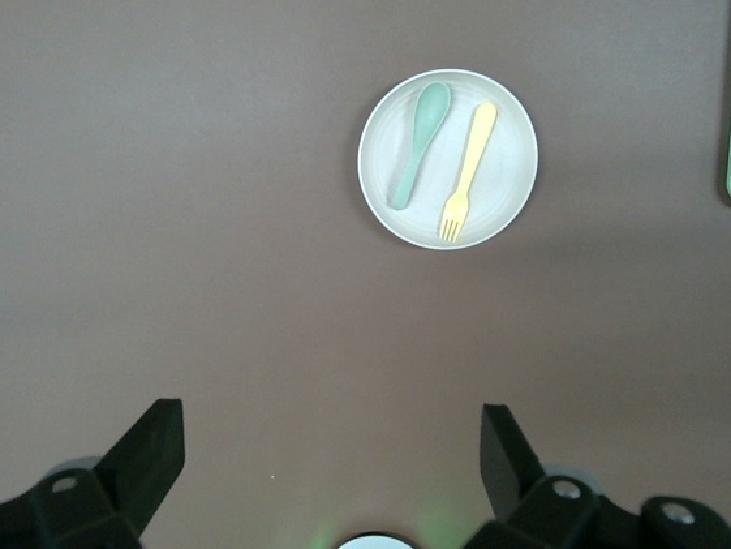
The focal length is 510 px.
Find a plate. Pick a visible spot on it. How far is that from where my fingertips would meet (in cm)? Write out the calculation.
Where the fingertips would meet: at (333, 432), depth ≈ 16.4 cm
Plate: at (504, 180), depth ≈ 58.3 cm
Forward = object depth - fingertip depth = 58.3 - 16.4 = 41.9 cm
Right of the fingertips ≈ 17.2 cm
Down from the fingertips ≈ -13.3 cm
Distance = √(forward² + right² + down²) = √(41.9² + 17.2² + (-13.3)²) = 47.2 cm
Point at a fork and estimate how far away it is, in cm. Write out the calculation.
Location: (455, 213)
Edge pixels: (446, 240), (490, 103)
Apparent size = √((490 - 446)² + (240 - 103)²) = 144 px
Actual size ≈ 16.3 cm
Depth = focal length · actual size / apparent size = 510 · 16.3 / 144 = 57.7 cm
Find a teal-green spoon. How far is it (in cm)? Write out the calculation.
Location: (434, 98)
Edge pixels: (405, 206), (438, 83)
Apparent size = √((438 - 405)² + (206 - 83)²) = 127 px
Actual size ≈ 14.0 cm
Depth = focal length · actual size / apparent size = 510 · 14.0 / 127 = 56.2 cm
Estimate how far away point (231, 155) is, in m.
0.59
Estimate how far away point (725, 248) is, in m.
0.59
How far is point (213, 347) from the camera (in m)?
0.64
